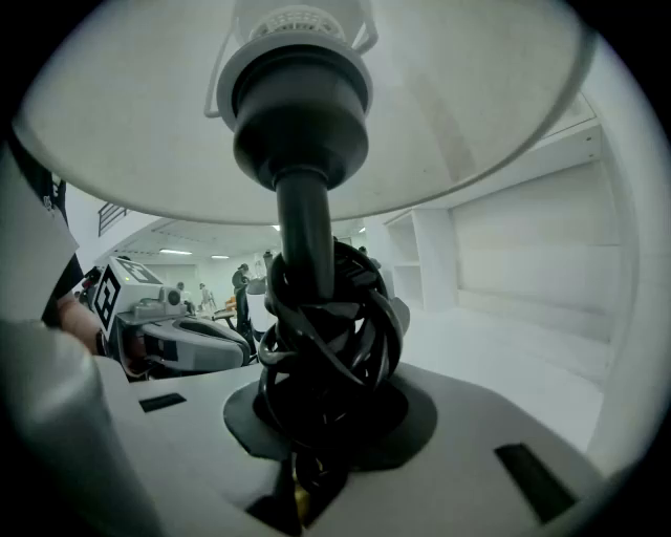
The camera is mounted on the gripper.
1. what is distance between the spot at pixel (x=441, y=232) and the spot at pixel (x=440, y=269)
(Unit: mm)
Roughly 178 mm
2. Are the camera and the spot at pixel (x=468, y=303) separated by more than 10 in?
Yes
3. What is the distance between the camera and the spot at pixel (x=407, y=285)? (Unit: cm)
Roughly 94.6 cm
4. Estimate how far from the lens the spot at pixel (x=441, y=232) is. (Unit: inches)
Roughly 26.5 in
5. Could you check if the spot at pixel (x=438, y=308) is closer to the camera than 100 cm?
Yes
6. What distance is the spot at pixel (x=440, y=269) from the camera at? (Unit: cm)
Roughly 67.7 cm
